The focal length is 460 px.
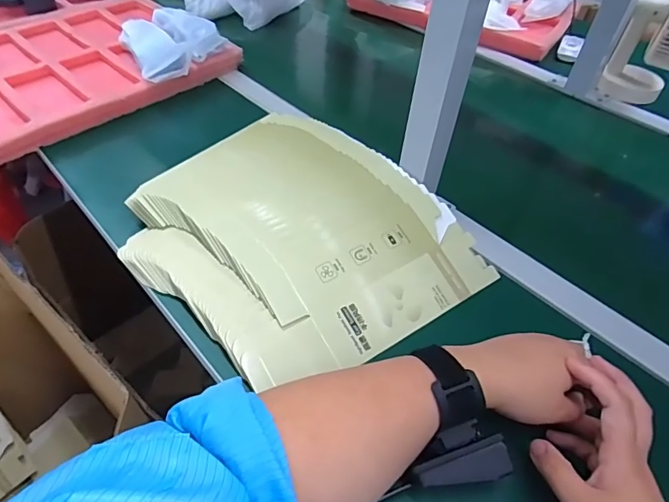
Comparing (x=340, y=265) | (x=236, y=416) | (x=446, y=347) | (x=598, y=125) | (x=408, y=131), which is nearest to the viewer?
(x=236, y=416)

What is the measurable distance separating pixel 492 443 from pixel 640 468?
0.091 metres

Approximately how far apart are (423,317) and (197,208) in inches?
9.98

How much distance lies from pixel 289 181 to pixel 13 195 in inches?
53.02

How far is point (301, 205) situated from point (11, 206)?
1366 millimetres

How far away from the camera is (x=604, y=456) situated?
315mm

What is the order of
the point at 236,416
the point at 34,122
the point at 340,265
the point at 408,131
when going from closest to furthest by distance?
the point at 236,416
the point at 340,265
the point at 408,131
the point at 34,122

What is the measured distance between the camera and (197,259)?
1.465ft

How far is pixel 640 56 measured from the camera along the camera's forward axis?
0.777 m

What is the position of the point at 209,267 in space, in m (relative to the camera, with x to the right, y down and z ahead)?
(-0.122, 0.016, 0.442)

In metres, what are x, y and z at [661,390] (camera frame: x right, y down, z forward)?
(0.285, 0.121, 0.413)

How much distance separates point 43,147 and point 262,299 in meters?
0.408

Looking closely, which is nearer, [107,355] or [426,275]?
[426,275]

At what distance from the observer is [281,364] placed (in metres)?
0.391

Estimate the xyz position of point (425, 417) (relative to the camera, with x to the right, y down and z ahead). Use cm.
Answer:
(6.2, 11.4, 32.1)

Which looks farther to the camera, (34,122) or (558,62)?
(558,62)

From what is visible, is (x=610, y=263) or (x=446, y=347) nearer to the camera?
(x=446, y=347)

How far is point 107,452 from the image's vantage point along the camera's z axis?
0.917ft

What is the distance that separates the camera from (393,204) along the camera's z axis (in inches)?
19.80

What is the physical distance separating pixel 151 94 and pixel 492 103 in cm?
64.6

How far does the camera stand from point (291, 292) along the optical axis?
427 millimetres

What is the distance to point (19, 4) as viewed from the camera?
2.669 ft

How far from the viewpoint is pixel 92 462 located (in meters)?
0.272
